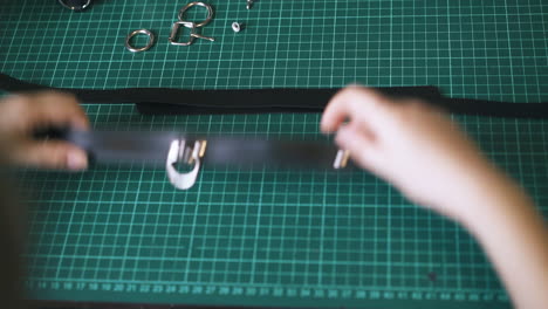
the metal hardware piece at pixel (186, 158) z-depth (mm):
677
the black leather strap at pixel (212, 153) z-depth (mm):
671
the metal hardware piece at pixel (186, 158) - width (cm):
2.5
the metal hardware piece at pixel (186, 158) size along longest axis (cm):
3.7
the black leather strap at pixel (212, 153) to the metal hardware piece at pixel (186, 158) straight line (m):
0.022
